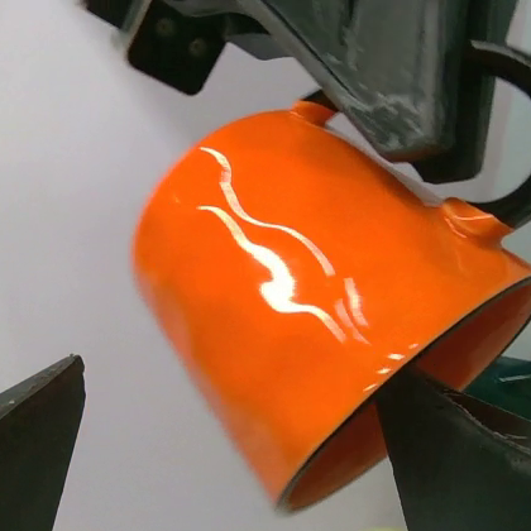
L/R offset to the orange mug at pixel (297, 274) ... right by 16 mm
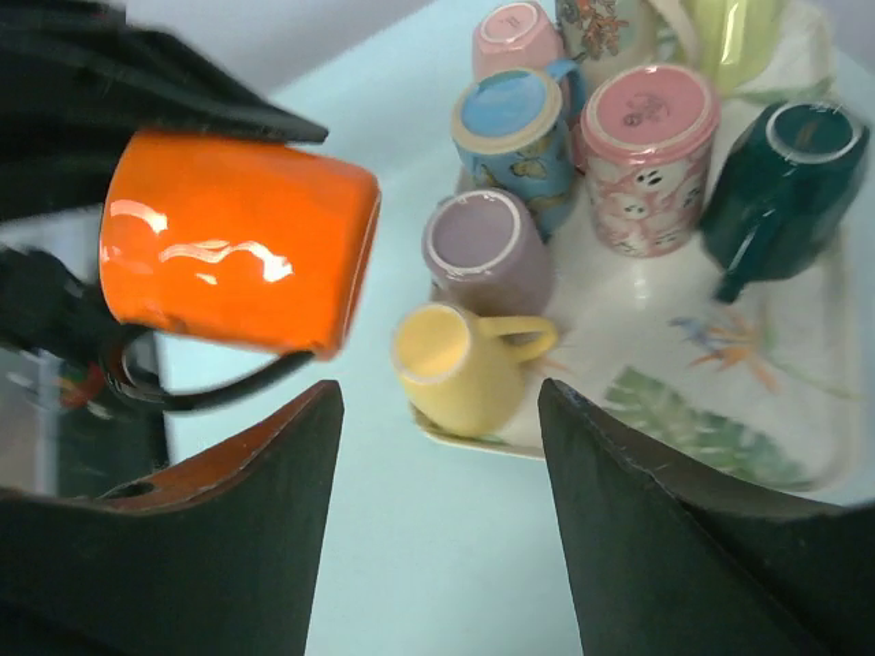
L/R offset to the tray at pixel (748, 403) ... right by 209 mm
